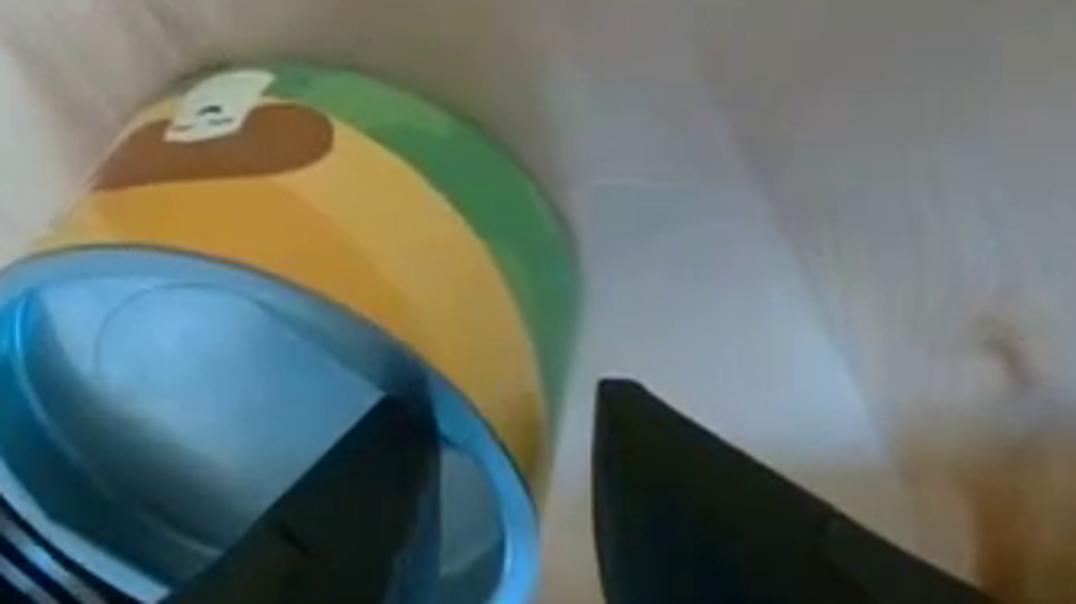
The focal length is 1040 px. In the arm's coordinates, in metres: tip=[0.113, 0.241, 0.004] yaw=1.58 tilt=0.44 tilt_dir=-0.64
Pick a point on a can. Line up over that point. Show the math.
Can: pixel (309, 300)
Spot straight below the gripper: (534, 420)
Gap right in the picture: about -0.020 m
Gap up in the picture: about 0.021 m
Picture right, in the arm's axes = (cos(yaw), sin(yaw)) = (cos(1.58), sin(1.58)) = (-0.009, 1.000)
Picture up, in the arm's axes = (-sin(yaw), cos(yaw)) = (-1.000, -0.009)
Move = gap right * picture right + gap up * picture up = -0.020 * (-0.009, 1.000) + 0.021 * (-1.000, -0.009) = (-0.021, -0.020) m
Target = tip + move = (0.113, 0.241) + (-0.021, -0.020) = (0.092, 0.221) m
Length of the move = sqrt((-0.021)^2 + (-0.020)^2) = 0.029 m
Lined up already (within 0.02 m)? 0.029 >= 0.02, so no
